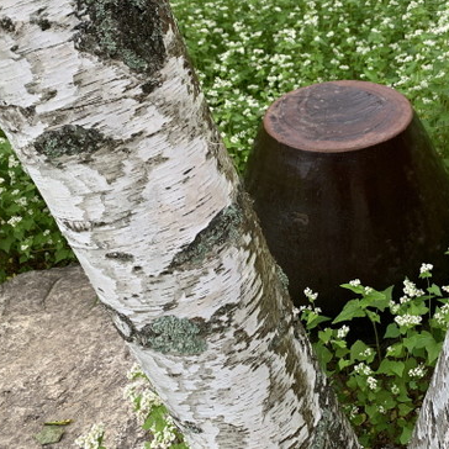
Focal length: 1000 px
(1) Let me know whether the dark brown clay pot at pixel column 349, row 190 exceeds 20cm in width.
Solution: Yes.
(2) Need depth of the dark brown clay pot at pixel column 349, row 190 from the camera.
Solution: Roughly 206cm.
